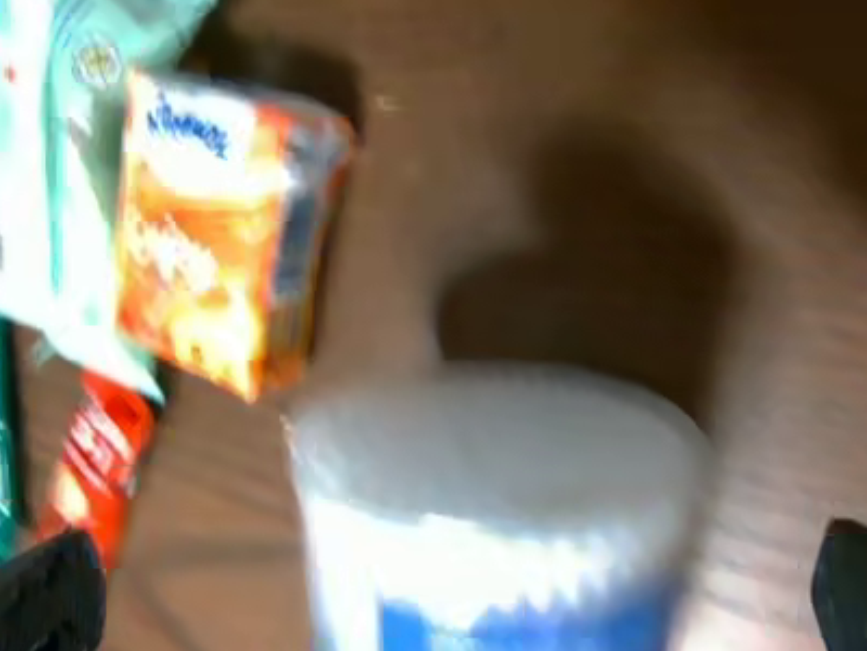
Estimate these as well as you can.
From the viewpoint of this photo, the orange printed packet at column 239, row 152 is 16.5 cm away.
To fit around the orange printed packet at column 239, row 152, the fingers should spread 5.3 cm.
